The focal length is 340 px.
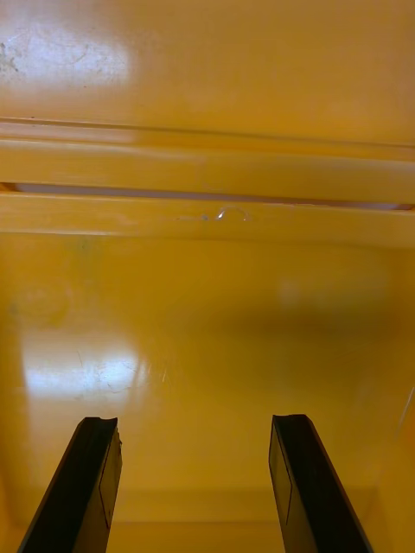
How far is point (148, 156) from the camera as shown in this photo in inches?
4.56

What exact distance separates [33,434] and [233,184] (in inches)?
9.24

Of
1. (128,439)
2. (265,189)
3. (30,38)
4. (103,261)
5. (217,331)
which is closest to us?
(265,189)

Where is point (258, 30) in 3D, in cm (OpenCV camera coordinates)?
(2.8, -11.0, 15.5)

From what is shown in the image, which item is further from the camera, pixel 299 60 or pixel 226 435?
pixel 226 435

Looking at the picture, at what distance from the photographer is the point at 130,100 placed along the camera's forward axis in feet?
0.54

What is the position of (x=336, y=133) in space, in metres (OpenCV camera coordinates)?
(0.071, -0.069, 0.173)

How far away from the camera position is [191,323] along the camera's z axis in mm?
212

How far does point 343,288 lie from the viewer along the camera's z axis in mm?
206

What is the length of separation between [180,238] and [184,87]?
8.5 cm

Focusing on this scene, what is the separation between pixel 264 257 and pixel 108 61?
127 mm

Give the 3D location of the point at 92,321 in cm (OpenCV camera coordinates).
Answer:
(-6.6, 3.3, 20.9)

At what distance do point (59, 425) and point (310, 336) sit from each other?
0.19m

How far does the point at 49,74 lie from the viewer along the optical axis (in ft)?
0.52

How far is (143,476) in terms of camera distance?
26.3 centimetres

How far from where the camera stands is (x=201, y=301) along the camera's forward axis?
0.21 meters

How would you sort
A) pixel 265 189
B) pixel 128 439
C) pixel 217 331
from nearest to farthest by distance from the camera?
pixel 265 189, pixel 217 331, pixel 128 439

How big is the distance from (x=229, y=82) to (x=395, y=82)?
0.269ft

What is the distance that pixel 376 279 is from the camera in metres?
0.20

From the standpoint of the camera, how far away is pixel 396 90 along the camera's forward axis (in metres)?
0.17

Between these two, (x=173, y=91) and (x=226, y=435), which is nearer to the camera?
(x=173, y=91)

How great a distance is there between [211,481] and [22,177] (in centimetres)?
26.2

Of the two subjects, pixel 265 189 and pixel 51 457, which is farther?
pixel 51 457
